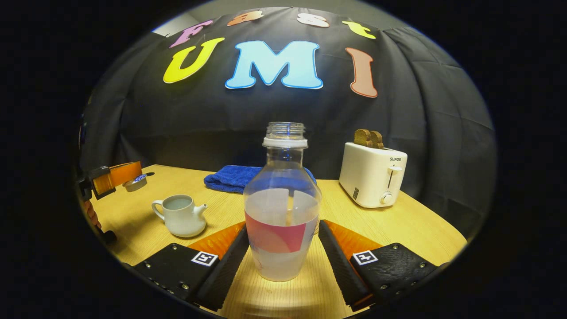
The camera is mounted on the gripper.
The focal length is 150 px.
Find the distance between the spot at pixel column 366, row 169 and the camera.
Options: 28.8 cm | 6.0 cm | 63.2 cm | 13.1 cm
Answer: 28.8 cm
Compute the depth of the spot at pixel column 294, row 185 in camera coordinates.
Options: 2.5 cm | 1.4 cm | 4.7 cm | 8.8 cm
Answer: 8.8 cm
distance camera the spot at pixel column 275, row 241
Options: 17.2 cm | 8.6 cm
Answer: 8.6 cm
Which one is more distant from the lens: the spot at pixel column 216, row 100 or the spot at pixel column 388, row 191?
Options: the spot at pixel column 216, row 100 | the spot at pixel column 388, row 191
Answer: the spot at pixel column 216, row 100
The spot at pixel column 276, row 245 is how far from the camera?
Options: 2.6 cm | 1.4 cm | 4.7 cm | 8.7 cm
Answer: 8.7 cm
